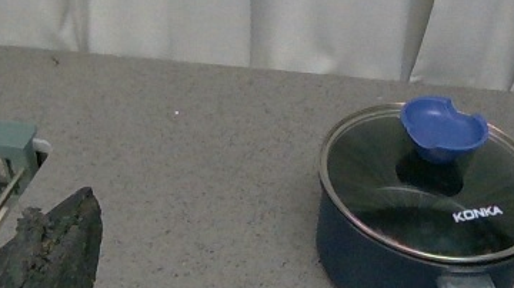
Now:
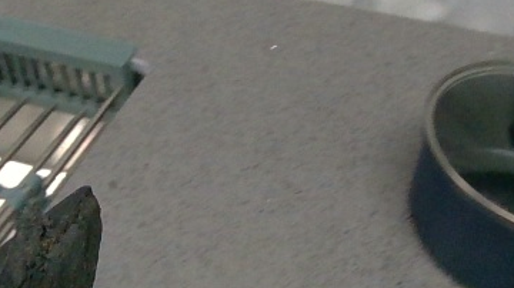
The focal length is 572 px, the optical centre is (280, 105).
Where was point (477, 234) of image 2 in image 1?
[378, 268]
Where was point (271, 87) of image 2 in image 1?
[177, 153]
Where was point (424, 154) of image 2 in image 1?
[325, 200]
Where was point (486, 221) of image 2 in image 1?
[383, 255]
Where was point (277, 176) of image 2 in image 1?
[189, 238]
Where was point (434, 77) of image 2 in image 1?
[331, 126]
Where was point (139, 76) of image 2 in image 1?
[42, 156]
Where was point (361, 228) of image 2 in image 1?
[275, 279]
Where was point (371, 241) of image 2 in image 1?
out of view
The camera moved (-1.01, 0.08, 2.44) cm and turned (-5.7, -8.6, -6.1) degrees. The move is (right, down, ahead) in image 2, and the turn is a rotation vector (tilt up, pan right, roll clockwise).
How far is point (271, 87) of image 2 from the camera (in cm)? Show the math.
Match in image 1: (177, 153)
Lens distortion: small
Corrected for the turn = (177, 153) rotated by (5.7, 8.6, 6.1) degrees = (263, 89)
Shift in x = 263 − 271 = -8 px, too small to triangulate
Depth ≈ 55.1 cm
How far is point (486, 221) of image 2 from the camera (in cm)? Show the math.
Match in image 1: (383, 255)
Lens distortion: small
Corrected for the turn = (383, 255) rotated by (5.7, 8.6, 6.1) degrees = (457, 215)
Shift in x = 457 − 486 = -29 px
Pixels from centre = 457 − 280 = 177 px
Depth = (focal length × move right − pixels from centre × move ahead) / shift = (572 × (-1.01) − 177 × 2.44) / (-29) = (-577.72 − 431.88) / (-29) = -1009.6 / (-29) = 34.8 cm
